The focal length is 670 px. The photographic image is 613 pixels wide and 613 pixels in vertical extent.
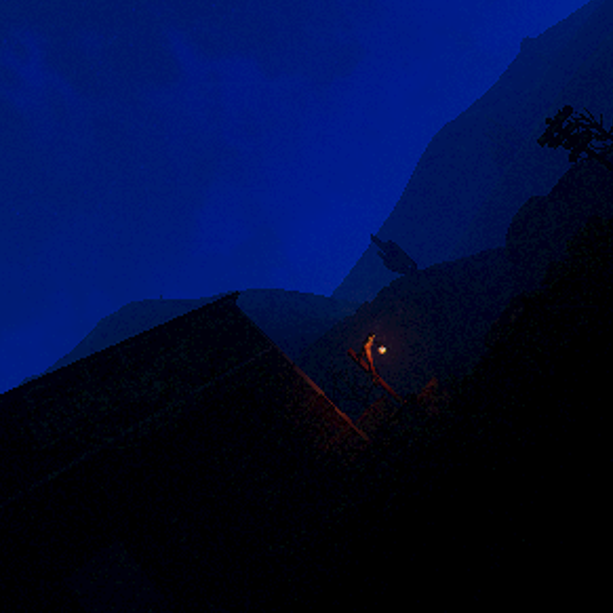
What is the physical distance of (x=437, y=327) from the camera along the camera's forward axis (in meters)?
36.8

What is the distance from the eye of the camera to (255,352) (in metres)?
21.1

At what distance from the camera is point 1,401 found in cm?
1642

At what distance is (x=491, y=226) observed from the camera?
72571mm

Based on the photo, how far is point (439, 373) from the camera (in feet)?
98.8

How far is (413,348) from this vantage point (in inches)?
1447

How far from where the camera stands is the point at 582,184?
105 feet

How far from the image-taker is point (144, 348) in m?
19.3

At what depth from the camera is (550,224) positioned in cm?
3247
